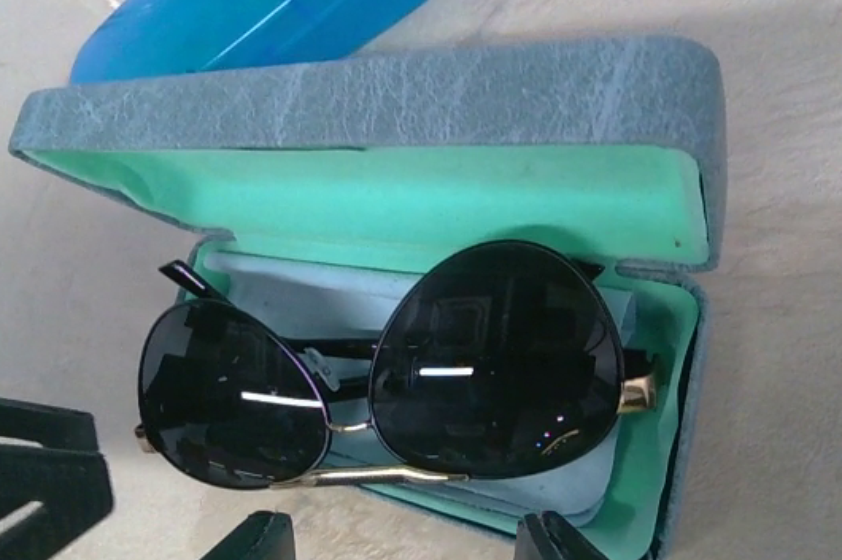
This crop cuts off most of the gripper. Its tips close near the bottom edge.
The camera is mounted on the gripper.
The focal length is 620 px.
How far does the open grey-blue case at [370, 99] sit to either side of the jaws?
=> 0.6 cm left
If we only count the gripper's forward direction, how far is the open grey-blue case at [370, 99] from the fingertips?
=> 3.6 cm
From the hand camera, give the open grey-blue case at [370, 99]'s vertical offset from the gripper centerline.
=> 6.2 cm up
